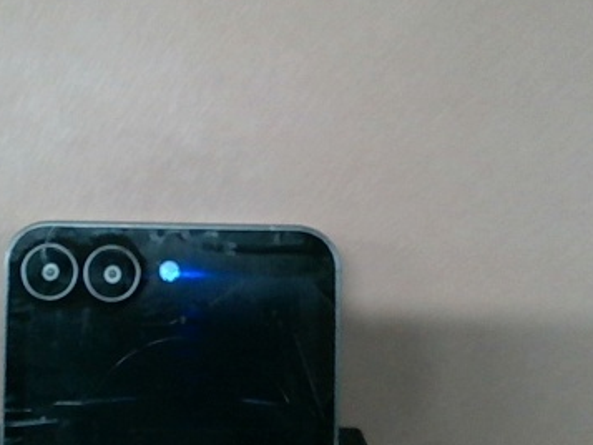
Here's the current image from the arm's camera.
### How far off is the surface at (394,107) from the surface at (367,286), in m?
~0.044m.

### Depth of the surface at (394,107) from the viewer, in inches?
~6.4in.

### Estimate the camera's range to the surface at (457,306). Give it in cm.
~16.1cm.

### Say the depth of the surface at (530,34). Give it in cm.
~16.5cm.

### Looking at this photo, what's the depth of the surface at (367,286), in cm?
~15.9cm.

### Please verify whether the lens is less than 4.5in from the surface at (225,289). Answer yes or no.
No.

